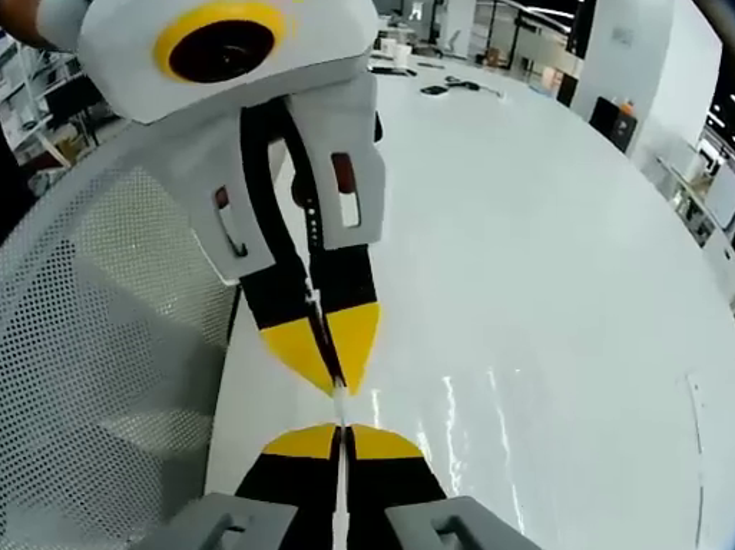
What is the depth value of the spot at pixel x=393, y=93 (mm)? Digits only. 628
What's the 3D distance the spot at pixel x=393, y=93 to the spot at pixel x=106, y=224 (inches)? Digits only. 26.3
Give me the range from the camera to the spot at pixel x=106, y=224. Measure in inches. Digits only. 6.0
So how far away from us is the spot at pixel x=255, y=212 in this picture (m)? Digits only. 0.102
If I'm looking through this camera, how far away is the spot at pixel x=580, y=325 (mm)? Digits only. 261
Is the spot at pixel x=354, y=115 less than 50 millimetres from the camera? no
